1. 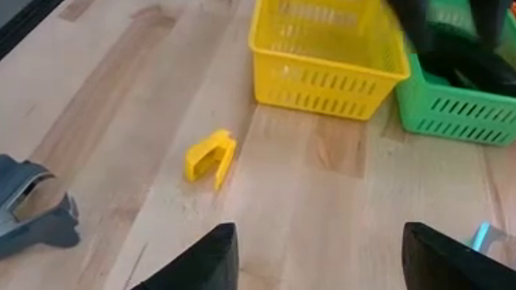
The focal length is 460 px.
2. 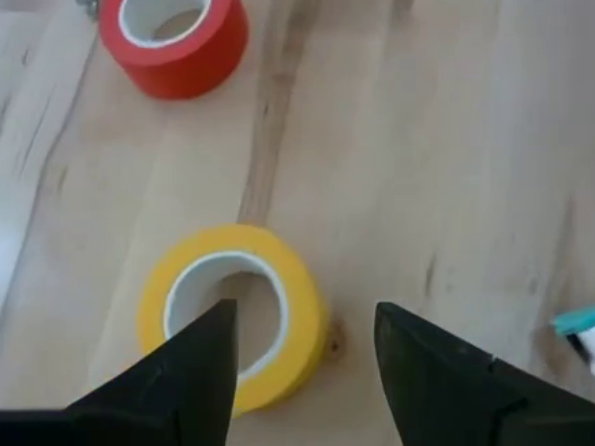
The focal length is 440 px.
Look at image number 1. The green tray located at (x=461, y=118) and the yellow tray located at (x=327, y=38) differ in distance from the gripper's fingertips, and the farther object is the yellow tray.
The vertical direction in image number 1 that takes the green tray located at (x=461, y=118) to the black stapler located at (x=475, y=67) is up.
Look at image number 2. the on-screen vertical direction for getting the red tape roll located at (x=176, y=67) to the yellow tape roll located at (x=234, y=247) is down
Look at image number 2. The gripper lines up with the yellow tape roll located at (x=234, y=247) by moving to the left.
